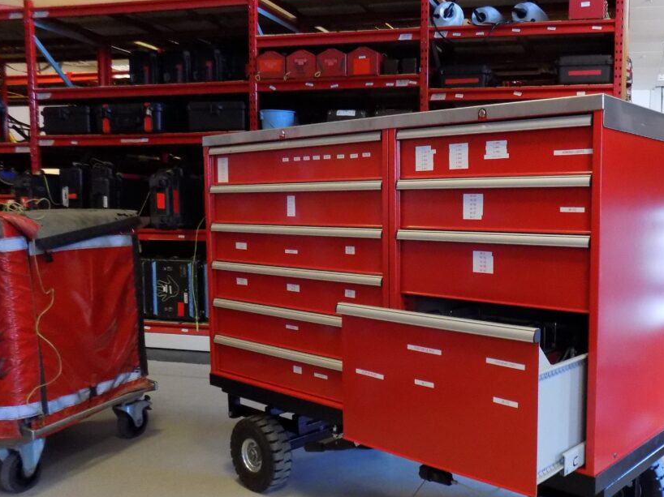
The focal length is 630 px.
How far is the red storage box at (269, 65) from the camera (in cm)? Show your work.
Edges: (271, 50), (271, 79)
True size ~ 22.1 cm
Size in pixels = 79 - 50 = 29 px
Distance from the camera = focal length * true size / size in pixels = 630 * 22.1 / 29 = 480.1 cm
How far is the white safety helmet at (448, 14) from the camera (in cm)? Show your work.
Edges: (432, 14), (464, 14)
True size ~ 23.7 cm
Size in pixels = 464 - 432 = 32 px
Distance from the camera = focal length * true size / size in pixels = 630 * 23.7 / 32 = 466.6 cm
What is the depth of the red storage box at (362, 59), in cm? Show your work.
Edges: (347, 61), (381, 61)
True size ~ 25.9 cm
Size in pixels = 381 - 347 = 34 px
Distance from the camera = focal length * true size / size in pixels = 630 * 25.9 / 34 = 479.9 cm
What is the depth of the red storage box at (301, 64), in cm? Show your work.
Edges: (285, 64), (316, 64)
True size ~ 23.7 cm
Size in pixels = 316 - 285 = 31 px
Distance from the camera = focal length * true size / size in pixels = 630 * 23.7 / 31 = 481.6 cm
